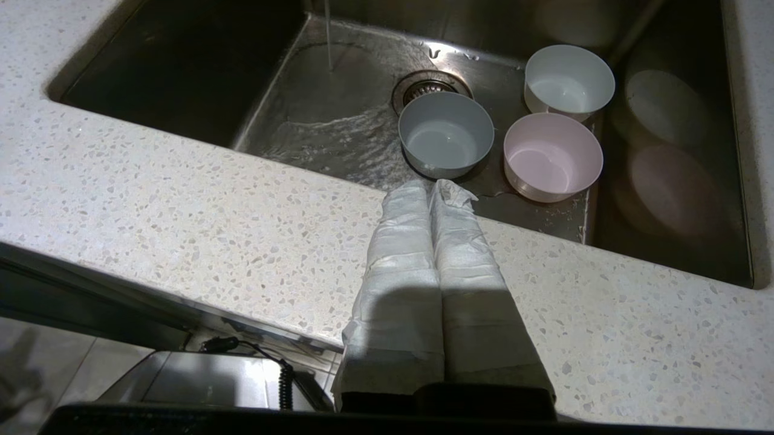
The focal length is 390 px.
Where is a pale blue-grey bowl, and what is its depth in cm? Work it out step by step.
Position in the image: (446, 135)
Opposite edges: (403, 151), (489, 116)
Span in the image = √((489 - 403)² + (151 - 116)²) = 93 px
Actual span ≈ 12.1 cm
Depth = focal length · actual span / span in the image = 390 · 12.1 / 93 = 50.7 cm
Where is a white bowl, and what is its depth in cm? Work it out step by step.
Position in the image: (568, 80)
Opposite edges: (524, 73), (614, 91)
Span in the image = √((614 - 524)² + (91 - 73)²) = 92 px
Actual span ≈ 12.4 cm
Depth = focal length · actual span / span in the image = 390 · 12.4 / 92 = 52.6 cm
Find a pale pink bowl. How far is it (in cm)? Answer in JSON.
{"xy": [553, 156], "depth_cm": 53.2}
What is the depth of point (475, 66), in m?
0.606
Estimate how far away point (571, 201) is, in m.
0.516
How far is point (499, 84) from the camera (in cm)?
59.2
